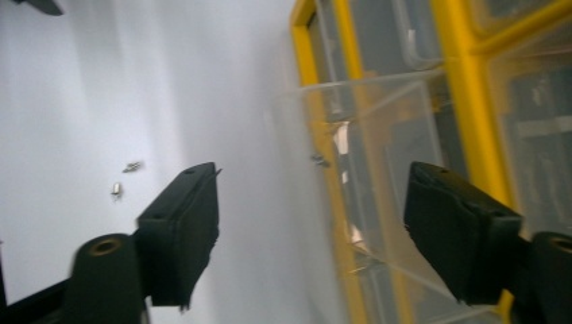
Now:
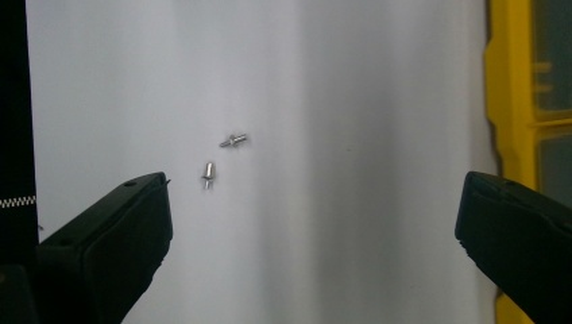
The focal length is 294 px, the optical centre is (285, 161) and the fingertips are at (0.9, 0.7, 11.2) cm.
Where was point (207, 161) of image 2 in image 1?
[114, 182]
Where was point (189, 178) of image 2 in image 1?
[103, 195]
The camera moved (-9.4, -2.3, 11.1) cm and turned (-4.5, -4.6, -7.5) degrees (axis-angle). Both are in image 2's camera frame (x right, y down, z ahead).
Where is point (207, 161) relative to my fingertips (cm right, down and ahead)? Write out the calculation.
Match in image 1: (114, 182)
Lens distortion: small
With the camera's turn undone = (114, 182) rotated by (4.5, 4.6, 7.5) degrees = (144, 138)
Parallax in x = 144 - 207 = -63 px
Pixels from centre = 144 - 285 = -141 px
Depth = (focal length * move right - pixels from centre * move ahead) / parallax = (294 * (-9.4) - (-141) * 11.1) / (-63) = (-2763.6 - (-1565.1)) / (-63) = -1198.5 / (-63) = 19.0 cm
Right of the camera = (x - centre x) * depth / focal length = (207 - 285) * 19.0 / 294 = -5.0 cm
Down from the camera = (y - centre y) * depth / focal length = (161 - 161) * 19.0 / 294 = 0.0 cm
From the fingertips = (right, down, depth) - fingertips = (-5.0, 0.0, 19.0) - (0.9, 0.7, 11.2) = (-5.9, -0.7, 7.8) cm
Would the fingertips close on that exact spot? no
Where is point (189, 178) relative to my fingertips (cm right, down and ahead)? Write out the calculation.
Match in image 1: (103, 195)
Lens distortion: small
With the camera's turn undone = (103, 195) rotated by (4.5, 4.6, 7.5) degrees = (133, 149)
Parallax in x = 133 - 189 = -56 px
Pixels from centre = 133 - 285 = -152 px
Depth = (focal length * move right - pixels from centre * move ahead) / parallax = (294 * (-9.4) - (-152) * 11.1) / (-56) = (-2763.6 - (-1687.2)) / (-56) = -1076.4 / (-56) = 19.2 cm
Right of the camera = (x - centre x) * depth / focal length = (189 - 285) * 19.2 / 294 = -6.3 cm
Down from the camera = (y - centre y) * depth / focal length = (178 - 161) * 19.2 / 294 = 1.1 cm
From the fingertips = (right, down, depth) - fingertips = (-6.3, 1.1, 19.2) - (0.9, 0.7, 11.2) = (-7.2, 0.4, 8.0) cm
Would the fingertips close on that exact spot? no
